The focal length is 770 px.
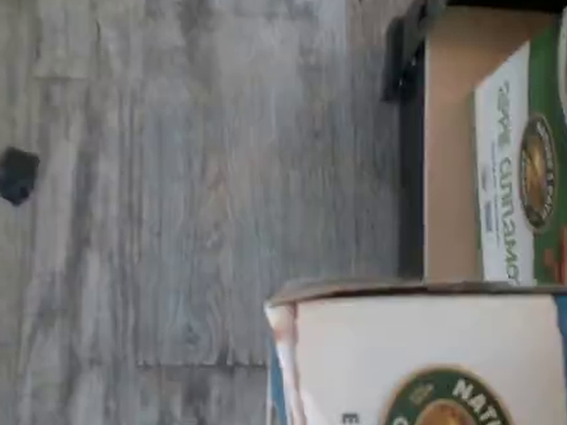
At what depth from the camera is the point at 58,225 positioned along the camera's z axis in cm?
47.6

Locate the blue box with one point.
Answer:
(475, 410)

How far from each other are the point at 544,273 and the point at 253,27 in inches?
10.42

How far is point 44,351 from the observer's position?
0.463m

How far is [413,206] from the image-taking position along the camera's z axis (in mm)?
444

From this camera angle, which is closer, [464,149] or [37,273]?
[464,149]

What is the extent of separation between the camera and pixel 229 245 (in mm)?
480

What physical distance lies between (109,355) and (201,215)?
0.334ft

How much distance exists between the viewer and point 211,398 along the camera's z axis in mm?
464

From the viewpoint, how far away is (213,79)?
497 mm

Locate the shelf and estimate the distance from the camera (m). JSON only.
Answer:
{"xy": [451, 160], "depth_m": 0.417}

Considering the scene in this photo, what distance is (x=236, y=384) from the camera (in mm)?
466

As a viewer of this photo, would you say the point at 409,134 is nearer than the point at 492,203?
No

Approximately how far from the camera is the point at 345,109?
0.500m

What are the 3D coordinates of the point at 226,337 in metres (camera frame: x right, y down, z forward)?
(-0.035, 0.077, 0.471)

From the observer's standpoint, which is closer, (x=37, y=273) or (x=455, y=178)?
(x=455, y=178)

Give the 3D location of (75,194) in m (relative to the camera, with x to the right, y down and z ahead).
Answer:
(-0.128, -0.011, 0.480)

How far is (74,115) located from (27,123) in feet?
0.095

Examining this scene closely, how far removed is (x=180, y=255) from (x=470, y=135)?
0.188m
